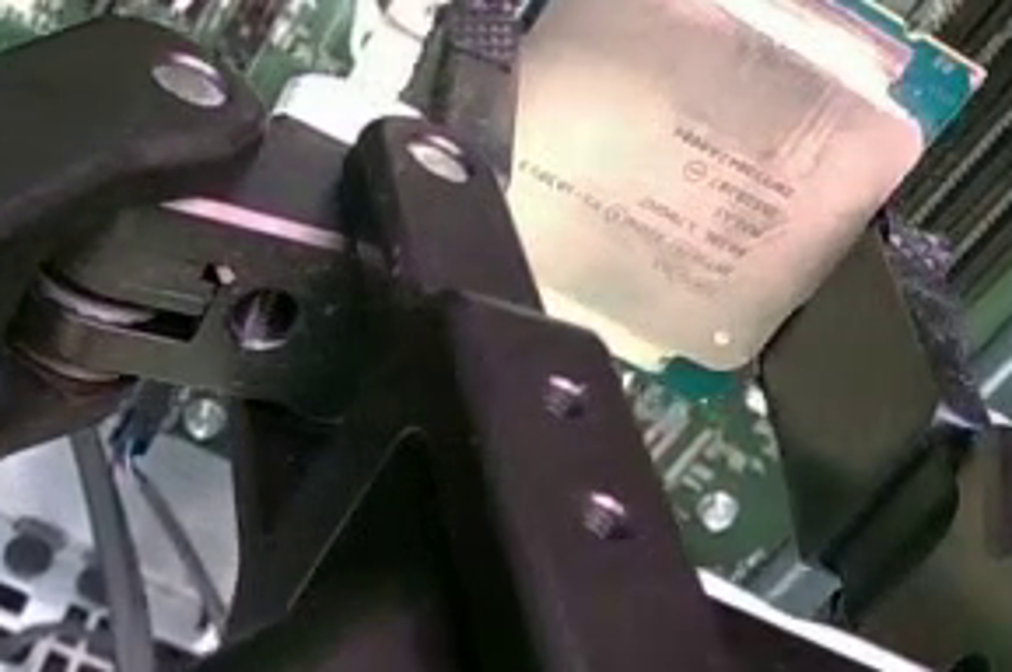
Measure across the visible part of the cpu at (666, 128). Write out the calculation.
Actual size ≈ 4.2 cm
Opposite edges: (519, 38), (850, 242)
Apparent size = √((850 - 519)² + (242 - 38)²) = 389 px
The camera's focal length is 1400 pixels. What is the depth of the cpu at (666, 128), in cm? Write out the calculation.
Depth = focal length · actual size / apparent size = 1400 · 4.2 / 389 = 15.1 cm
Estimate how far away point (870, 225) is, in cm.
14.9
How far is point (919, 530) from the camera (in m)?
0.123
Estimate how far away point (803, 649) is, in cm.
8.9
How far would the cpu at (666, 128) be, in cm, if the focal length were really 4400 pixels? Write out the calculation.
Depth = focal length · actual size / apparent size = 4400 · 4.2 / 389 = 47.5 cm
